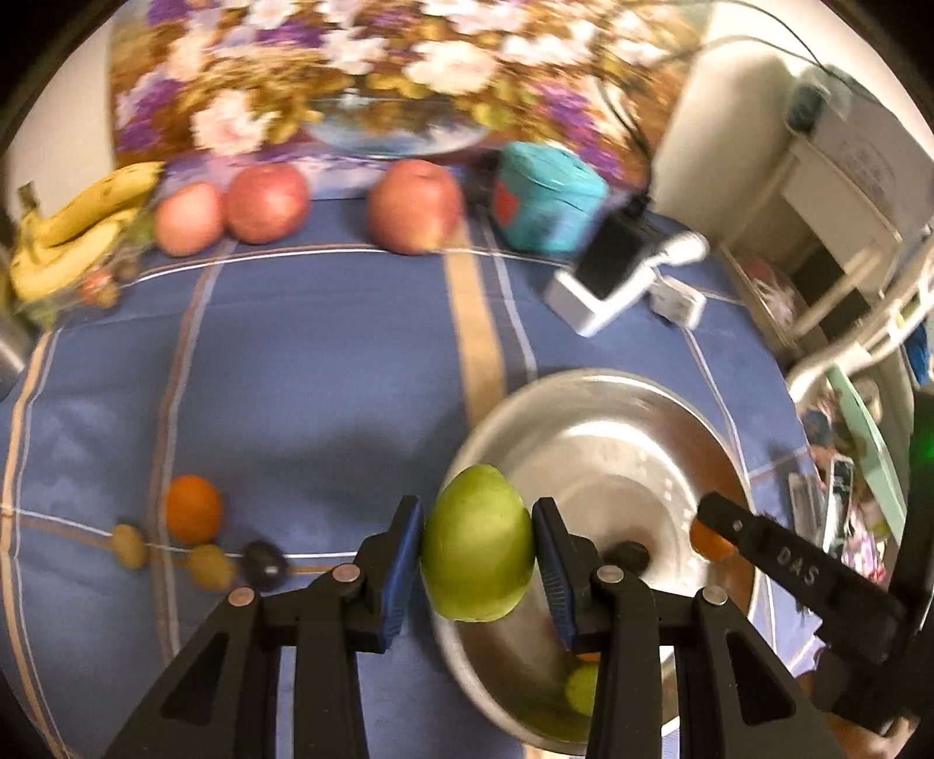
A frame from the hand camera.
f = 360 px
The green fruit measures 3.4 cm across.
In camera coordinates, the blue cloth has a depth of 20.7 cm.
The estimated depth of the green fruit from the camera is 9.4 cm.
